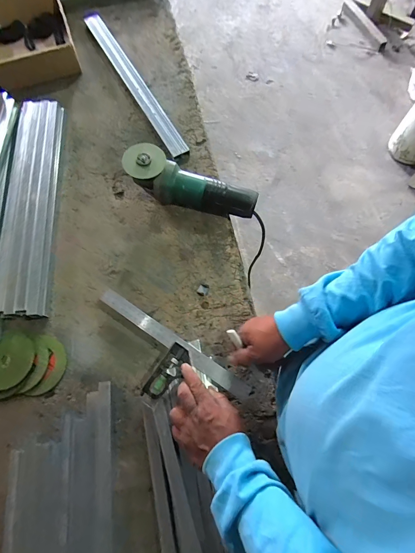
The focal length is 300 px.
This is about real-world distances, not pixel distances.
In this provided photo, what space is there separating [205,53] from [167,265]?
5.917 feet

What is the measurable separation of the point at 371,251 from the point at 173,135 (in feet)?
1.664

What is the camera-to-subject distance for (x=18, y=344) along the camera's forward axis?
0.557 meters

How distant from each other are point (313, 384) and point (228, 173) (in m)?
1.349

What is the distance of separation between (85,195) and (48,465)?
515 mm

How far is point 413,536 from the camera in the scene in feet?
0.656

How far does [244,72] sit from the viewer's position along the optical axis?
1722 millimetres

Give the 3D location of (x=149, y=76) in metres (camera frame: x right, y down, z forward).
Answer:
(-0.151, -0.526, 0.790)

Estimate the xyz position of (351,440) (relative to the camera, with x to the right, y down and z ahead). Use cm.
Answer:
(12.8, 14.5, 26.7)

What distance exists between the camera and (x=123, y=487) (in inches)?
18.72

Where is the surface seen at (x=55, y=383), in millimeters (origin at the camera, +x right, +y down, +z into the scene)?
(-273, 191, 538)

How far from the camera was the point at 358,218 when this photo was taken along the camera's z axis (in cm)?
141.0

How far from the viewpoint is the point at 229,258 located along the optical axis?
24.00 inches

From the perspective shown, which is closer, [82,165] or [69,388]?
[69,388]

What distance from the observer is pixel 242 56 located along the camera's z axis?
5.809ft

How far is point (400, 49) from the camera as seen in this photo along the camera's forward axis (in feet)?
5.893

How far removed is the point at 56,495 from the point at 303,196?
1.436 m

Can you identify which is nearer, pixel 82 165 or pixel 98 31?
pixel 82 165

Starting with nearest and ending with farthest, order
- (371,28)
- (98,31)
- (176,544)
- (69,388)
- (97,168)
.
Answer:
(176,544) < (69,388) < (97,168) < (98,31) < (371,28)

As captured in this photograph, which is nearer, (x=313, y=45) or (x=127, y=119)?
(x=127, y=119)

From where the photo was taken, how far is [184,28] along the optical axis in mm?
1896

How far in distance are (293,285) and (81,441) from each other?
1.034 meters

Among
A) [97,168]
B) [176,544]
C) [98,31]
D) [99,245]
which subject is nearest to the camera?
[176,544]
